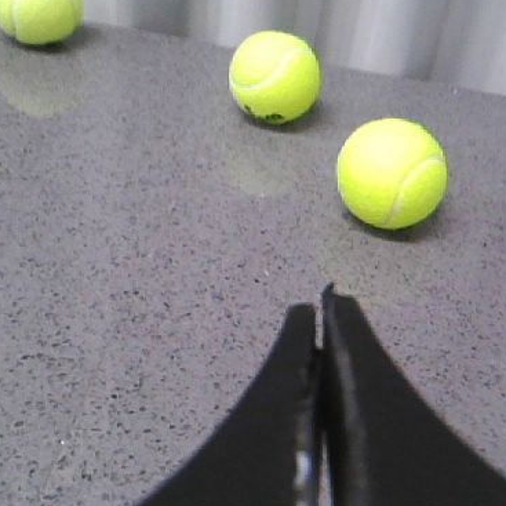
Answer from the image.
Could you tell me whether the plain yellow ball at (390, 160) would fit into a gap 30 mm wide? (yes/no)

No

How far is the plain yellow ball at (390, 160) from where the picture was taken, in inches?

15.2 in

